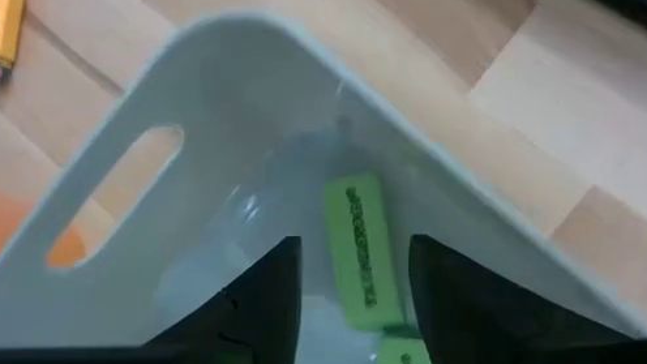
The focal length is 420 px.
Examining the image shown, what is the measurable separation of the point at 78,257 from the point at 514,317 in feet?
0.634

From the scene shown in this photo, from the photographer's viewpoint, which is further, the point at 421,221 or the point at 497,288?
the point at 421,221

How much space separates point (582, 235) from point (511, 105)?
53 millimetres

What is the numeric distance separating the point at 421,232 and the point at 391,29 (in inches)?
3.20

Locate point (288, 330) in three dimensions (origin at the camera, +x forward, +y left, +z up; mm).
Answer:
(84, 7, -29)

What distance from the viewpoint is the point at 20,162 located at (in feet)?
0.697

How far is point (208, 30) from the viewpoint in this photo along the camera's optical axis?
0.343ft

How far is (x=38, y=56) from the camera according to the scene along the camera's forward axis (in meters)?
0.214

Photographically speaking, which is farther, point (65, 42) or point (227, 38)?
point (65, 42)

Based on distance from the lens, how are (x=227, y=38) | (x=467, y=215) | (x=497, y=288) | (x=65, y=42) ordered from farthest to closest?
(x=65, y=42) → (x=467, y=215) → (x=227, y=38) → (x=497, y=288)

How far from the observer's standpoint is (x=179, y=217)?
16.5cm

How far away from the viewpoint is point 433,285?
9.0 centimetres

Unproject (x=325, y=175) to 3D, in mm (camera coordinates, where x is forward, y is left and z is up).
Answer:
(167, -1, 2)

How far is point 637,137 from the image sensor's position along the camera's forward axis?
5.87 inches

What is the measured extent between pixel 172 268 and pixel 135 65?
96mm

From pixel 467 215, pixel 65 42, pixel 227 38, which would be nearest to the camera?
pixel 227 38

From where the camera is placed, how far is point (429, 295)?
0.092 meters

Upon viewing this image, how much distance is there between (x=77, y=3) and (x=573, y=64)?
0.223 meters

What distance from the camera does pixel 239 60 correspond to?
12.3 cm

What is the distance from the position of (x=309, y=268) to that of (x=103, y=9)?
15.8 centimetres

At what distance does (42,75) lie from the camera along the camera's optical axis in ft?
0.697

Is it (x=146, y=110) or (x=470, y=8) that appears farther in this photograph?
(x=470, y=8)

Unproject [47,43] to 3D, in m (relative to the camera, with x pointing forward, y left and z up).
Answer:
(0.213, 0.137, 0.069)
